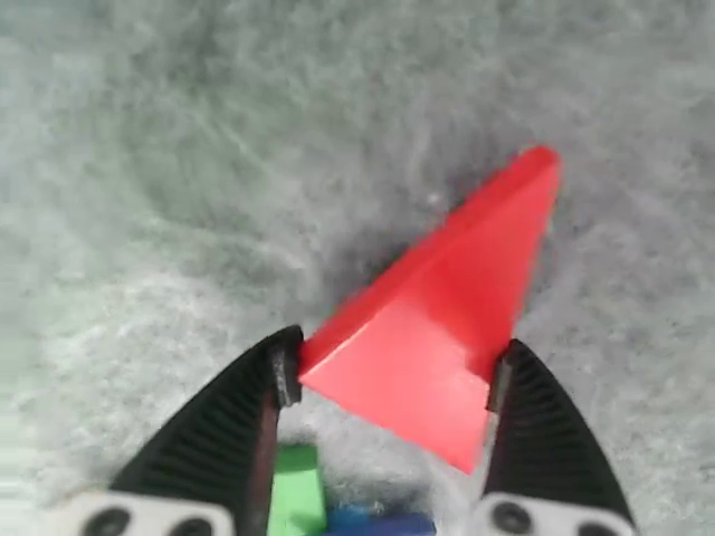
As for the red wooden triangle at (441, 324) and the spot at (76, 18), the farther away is the red wooden triangle at (441, 324).
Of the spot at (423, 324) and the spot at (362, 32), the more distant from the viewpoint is the spot at (423, 324).
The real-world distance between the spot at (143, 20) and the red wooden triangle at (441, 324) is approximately 7.8cm.
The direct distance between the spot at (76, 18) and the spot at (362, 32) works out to 4.6cm.
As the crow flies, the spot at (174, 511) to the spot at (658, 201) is 11.1cm.
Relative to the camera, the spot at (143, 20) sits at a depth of 8.2cm.
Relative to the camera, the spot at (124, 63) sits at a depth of 8.6cm.
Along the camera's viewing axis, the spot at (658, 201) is 11.1cm out.
